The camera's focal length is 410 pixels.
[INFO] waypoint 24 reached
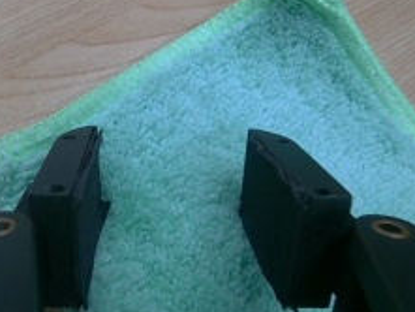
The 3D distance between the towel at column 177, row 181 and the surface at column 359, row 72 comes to 7.7 cm.
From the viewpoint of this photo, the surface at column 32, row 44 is 12.1 cm away.
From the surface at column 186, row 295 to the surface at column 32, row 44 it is 8.7 cm.
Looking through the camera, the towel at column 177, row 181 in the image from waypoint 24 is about 10.3 cm away.
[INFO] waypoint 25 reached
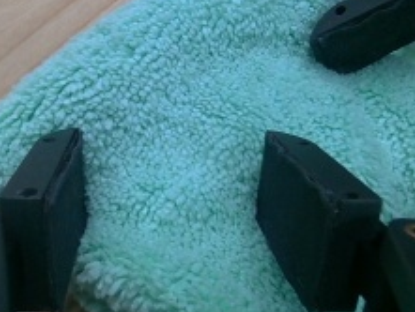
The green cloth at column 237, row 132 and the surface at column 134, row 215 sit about 3.6 cm from each other.
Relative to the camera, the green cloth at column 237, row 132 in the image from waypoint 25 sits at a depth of 11.0 cm.
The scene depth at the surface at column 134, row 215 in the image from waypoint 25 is 9.3 cm.
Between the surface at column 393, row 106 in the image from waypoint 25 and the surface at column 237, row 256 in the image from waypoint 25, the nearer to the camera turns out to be the surface at column 237, row 256 in the image from waypoint 25.
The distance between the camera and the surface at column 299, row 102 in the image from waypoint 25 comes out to 12.1 cm.
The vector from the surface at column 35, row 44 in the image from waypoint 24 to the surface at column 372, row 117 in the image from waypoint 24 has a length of 10.9 cm.
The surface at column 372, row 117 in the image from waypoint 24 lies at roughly 13.8 cm from the camera.
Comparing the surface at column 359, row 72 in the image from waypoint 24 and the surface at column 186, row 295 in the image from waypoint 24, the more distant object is the surface at column 359, row 72 in the image from waypoint 24.
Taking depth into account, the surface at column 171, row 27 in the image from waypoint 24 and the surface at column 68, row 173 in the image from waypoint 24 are 8.2 cm apart.
